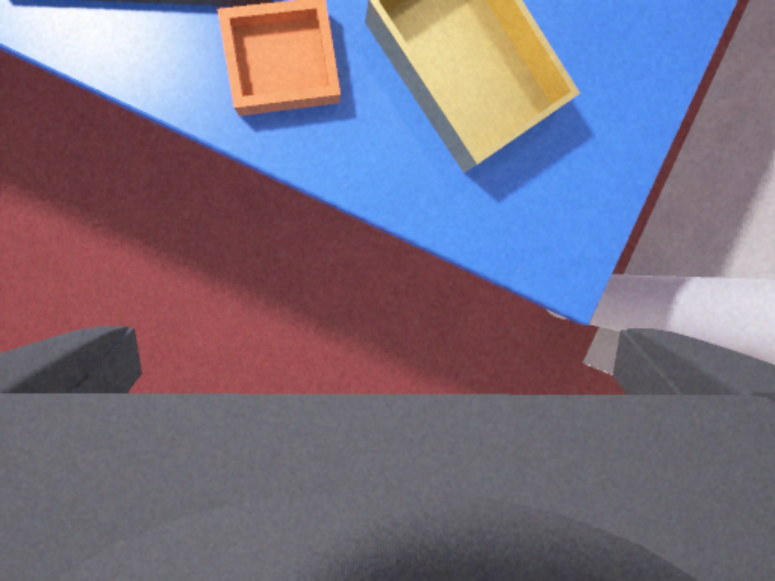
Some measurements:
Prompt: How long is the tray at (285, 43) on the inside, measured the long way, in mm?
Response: 67 mm

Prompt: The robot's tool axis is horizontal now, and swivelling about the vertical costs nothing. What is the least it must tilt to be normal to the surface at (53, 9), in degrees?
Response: 90 deg

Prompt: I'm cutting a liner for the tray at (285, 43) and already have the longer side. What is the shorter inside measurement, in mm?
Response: 59 mm

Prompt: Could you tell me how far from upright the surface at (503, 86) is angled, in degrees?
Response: 90 deg

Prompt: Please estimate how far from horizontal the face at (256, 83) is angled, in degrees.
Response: 0 deg

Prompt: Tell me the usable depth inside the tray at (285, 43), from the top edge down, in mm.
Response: 17 mm

